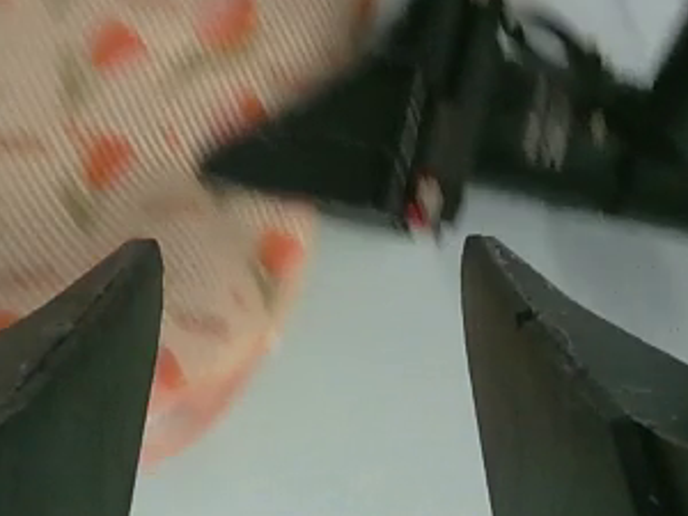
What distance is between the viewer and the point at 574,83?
0.302 metres

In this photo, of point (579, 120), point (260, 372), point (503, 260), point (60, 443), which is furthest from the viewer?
point (260, 372)

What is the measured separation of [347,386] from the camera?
371 mm

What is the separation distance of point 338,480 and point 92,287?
25.8 centimetres

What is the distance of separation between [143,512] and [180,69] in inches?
6.43

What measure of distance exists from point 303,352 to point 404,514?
7.6 centimetres

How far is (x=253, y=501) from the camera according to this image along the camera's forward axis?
1.153 feet

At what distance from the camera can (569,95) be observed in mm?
300

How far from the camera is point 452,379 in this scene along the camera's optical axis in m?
0.386

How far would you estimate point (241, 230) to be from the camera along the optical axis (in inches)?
12.67

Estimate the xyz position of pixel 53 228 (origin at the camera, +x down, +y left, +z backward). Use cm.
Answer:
(-1.0, 9.9, -30.2)

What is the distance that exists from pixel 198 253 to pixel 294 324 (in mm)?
68

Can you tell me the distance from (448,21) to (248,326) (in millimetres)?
128

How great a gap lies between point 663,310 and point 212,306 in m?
0.228

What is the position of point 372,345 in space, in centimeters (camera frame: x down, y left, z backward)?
(3.6, -1.2, -37.8)

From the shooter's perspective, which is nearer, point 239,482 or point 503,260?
point 503,260

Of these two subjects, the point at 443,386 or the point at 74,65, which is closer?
the point at 74,65

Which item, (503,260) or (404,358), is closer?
(503,260)

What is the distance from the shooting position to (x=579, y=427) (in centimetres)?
8.8

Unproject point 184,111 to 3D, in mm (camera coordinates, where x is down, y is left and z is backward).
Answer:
(-53, 58, -320)

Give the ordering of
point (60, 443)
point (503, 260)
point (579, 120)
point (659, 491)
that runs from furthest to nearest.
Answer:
1. point (579, 120)
2. point (503, 260)
3. point (60, 443)
4. point (659, 491)

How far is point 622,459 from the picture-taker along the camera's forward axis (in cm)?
7.6

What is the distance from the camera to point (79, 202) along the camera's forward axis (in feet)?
1.003
